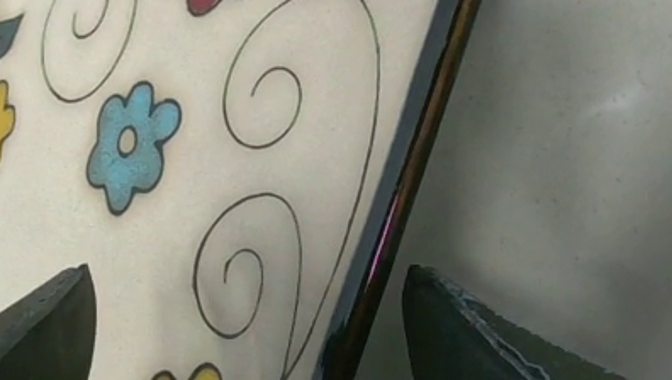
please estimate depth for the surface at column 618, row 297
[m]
~0.137 meters

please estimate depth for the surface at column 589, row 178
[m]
~0.147 meters

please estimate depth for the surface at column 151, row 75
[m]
~0.192 meters

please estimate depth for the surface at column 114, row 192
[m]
~0.192 meters

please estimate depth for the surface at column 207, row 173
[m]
~0.172 meters

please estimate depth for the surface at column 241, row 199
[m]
~0.164 meters

